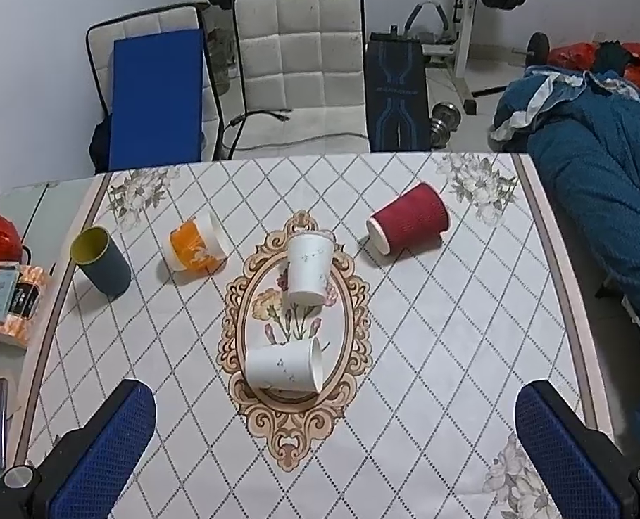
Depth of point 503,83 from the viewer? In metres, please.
2.210
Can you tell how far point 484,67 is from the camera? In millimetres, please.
2304
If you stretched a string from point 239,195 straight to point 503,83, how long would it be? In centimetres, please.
209.4
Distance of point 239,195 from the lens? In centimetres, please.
76.0
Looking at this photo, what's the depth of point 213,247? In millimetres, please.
632
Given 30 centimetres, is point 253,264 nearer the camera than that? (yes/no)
no
